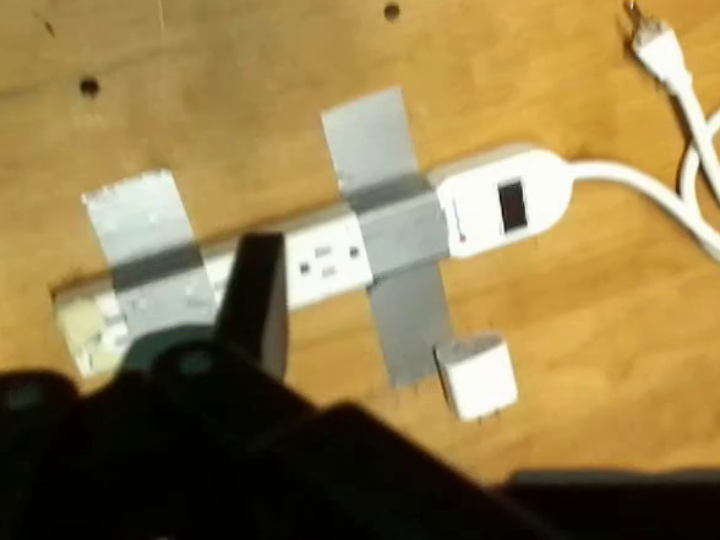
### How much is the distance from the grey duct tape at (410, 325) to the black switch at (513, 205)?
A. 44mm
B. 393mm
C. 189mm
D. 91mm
D

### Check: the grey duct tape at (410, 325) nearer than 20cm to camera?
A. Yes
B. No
B

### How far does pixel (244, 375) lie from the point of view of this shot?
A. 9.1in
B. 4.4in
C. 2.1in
B

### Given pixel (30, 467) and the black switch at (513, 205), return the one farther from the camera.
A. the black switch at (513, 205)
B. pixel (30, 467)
A

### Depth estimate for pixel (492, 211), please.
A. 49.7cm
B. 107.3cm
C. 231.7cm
A

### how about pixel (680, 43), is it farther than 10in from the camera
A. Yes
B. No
A

